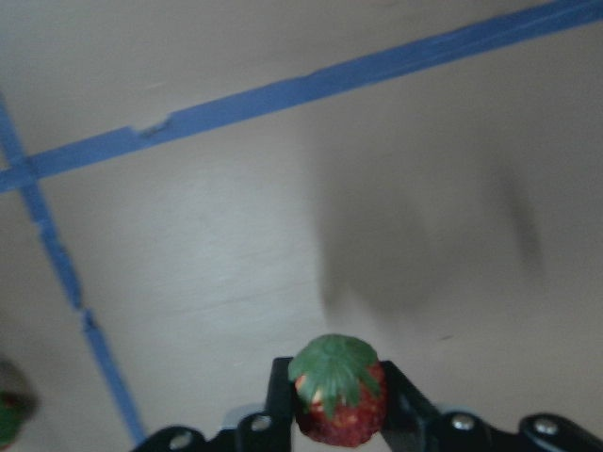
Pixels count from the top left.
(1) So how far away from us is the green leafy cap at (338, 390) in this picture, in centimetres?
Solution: around 12.0 centimetres
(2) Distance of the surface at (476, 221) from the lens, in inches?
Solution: around 6.5 inches
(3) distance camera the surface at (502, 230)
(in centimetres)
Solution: around 16.5 centimetres
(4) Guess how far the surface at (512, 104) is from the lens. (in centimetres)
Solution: around 15.2 centimetres
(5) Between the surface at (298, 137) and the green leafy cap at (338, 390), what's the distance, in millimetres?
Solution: around 91 millimetres
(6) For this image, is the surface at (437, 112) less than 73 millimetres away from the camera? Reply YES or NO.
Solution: NO
